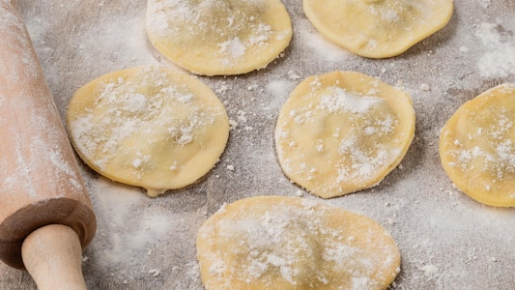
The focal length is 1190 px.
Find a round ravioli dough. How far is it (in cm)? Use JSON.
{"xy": [148, 128], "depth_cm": 61.0}
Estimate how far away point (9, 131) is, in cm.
55.7
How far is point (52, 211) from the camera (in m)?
0.54
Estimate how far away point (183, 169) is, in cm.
60.1
